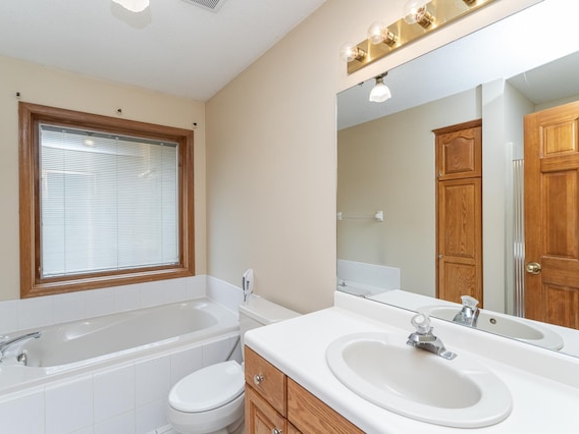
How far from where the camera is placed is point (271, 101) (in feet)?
6.24

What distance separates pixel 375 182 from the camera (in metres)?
1.35

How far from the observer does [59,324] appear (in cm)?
212

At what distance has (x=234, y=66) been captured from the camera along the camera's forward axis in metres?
2.14

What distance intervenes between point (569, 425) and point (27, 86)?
319cm

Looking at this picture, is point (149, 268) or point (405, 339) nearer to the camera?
point (405, 339)

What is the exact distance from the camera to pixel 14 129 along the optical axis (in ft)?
6.52

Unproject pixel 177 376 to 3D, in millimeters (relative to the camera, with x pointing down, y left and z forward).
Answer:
(1023, 718, 1812)

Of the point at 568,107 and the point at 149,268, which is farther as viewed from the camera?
the point at 149,268

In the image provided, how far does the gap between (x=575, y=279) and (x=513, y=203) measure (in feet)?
0.86

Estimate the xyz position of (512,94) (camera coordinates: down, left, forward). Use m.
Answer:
(-0.39, -0.71, 0.93)

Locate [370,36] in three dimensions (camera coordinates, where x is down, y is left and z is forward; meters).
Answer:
(-0.77, -0.34, 1.23)

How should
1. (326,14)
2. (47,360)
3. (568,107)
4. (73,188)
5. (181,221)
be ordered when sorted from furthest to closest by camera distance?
(181,221) → (73,188) → (47,360) → (326,14) → (568,107)

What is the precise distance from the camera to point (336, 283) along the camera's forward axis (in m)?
1.47

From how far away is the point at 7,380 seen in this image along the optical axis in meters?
1.40

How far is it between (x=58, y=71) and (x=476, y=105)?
2750mm

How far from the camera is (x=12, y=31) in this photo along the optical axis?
1.67 meters

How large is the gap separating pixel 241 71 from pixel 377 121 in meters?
1.37

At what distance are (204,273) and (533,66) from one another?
273 centimetres

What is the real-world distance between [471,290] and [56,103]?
289 cm

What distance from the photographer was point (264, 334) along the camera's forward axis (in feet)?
3.60

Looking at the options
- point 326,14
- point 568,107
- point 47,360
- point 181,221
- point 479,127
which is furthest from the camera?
point 181,221

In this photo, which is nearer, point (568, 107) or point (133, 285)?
point (568, 107)
